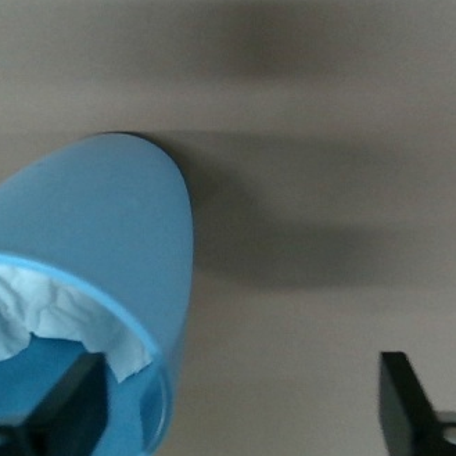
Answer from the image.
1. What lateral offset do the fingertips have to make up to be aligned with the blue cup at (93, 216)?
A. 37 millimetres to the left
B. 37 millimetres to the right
A
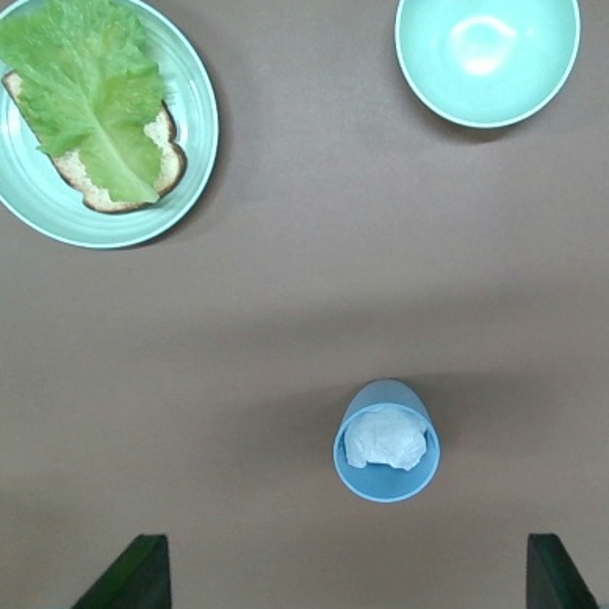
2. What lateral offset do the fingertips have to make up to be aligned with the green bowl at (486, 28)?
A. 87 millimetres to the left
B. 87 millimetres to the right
B
